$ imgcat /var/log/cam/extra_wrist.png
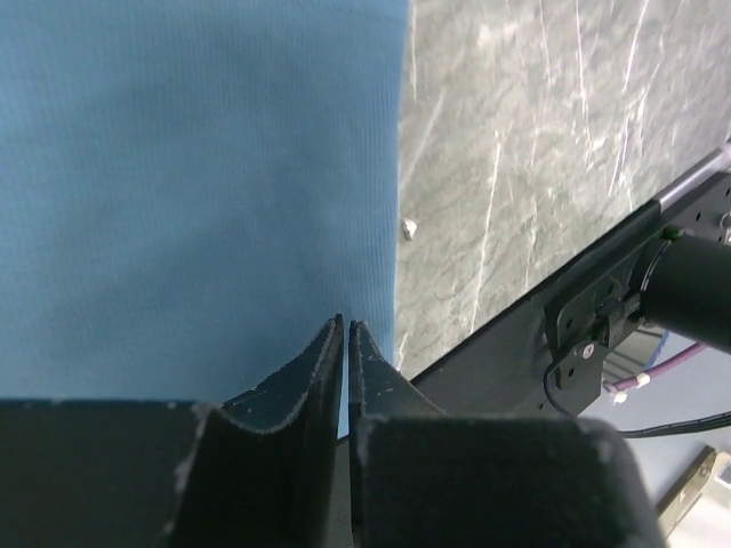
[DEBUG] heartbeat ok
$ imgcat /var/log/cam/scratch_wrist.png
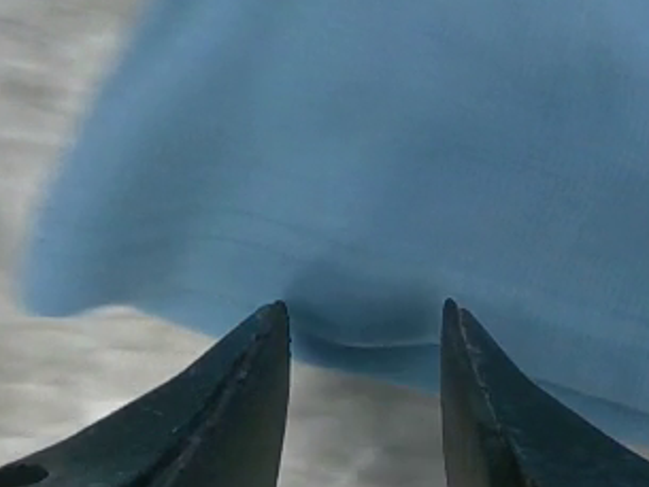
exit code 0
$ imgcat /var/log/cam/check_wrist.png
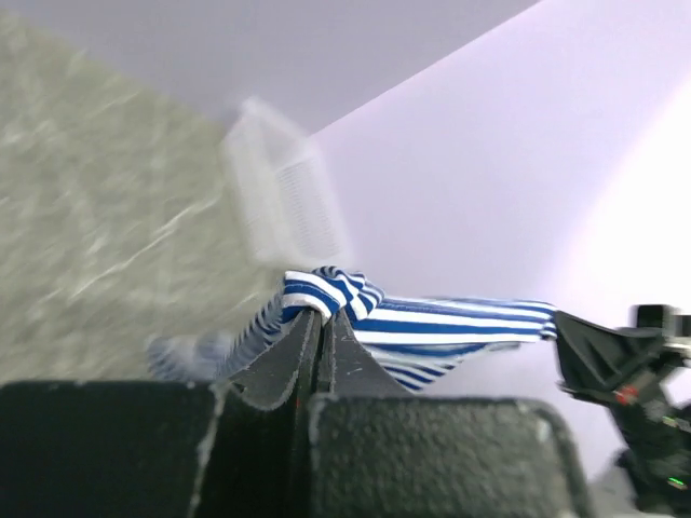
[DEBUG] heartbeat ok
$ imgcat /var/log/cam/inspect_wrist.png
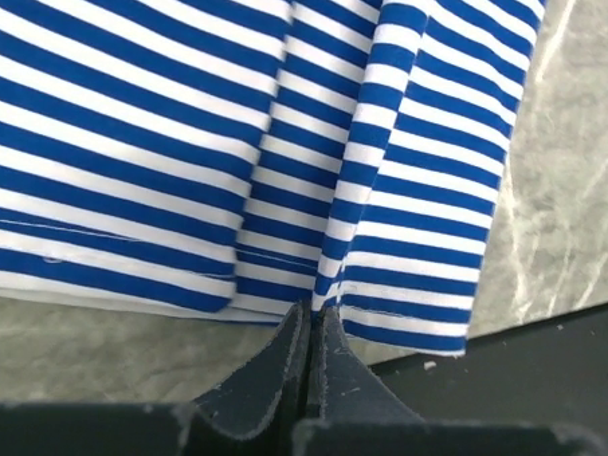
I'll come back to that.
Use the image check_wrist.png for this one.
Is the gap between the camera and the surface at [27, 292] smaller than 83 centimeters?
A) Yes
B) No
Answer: A)
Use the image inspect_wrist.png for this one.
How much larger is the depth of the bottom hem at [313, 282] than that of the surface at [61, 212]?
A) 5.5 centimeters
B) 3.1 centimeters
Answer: B)
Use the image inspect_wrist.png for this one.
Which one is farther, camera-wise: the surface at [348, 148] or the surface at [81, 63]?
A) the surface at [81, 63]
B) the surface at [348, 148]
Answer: B)
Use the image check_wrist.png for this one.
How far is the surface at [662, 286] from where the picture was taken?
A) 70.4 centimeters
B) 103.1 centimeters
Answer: A)
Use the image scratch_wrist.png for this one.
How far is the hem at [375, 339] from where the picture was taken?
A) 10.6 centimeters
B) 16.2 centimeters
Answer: B)
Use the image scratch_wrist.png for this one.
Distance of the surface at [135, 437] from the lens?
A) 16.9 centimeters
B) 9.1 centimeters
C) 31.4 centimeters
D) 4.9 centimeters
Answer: B)
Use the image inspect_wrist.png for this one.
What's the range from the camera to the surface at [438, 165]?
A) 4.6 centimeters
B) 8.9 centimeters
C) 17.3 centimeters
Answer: C)
